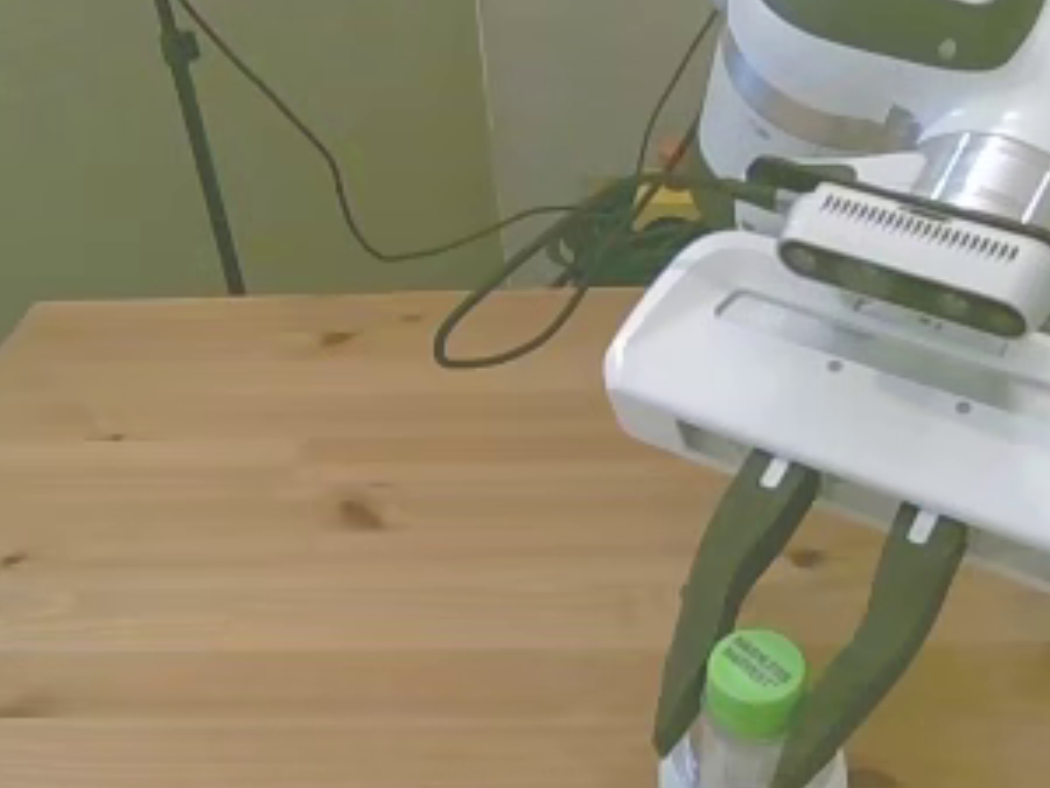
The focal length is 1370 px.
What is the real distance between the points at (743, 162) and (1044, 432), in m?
0.185
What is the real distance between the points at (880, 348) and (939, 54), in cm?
10.5
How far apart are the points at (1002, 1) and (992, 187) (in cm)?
7.2
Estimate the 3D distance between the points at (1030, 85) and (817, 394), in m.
0.135
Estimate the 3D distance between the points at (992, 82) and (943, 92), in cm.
1.7
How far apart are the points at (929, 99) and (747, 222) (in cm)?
7.7
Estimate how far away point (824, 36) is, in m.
0.481
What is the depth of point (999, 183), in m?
0.454
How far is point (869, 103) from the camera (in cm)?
49.7
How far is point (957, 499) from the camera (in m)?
0.420
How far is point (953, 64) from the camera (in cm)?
47.4
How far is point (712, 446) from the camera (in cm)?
48.3
